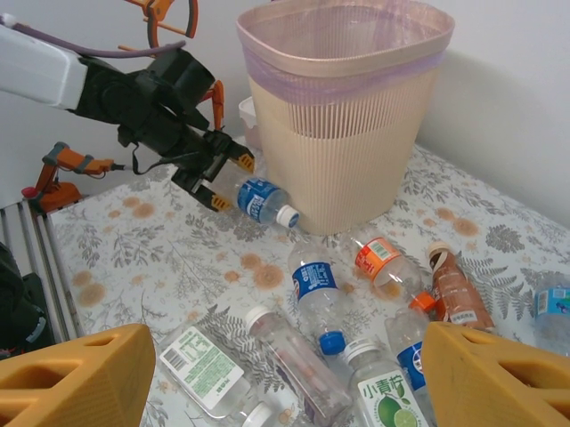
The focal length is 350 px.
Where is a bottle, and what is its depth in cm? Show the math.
Pixel: (260, 201)
Edge pixels: (246, 214), (266, 180)
Size in pixels = √((266 − 246)² + (214 − 180)²) = 39 px
Physical size ≈ 6.0 cm
Depth = focal length × physical size ÷ size in pixels = 350 × 6.0 ÷ 39 = 53.8 cm
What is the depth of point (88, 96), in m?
0.357
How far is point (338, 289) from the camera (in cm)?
46.7
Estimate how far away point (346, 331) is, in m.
0.467
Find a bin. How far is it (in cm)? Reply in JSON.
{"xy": [355, 151], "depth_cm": 46.5}
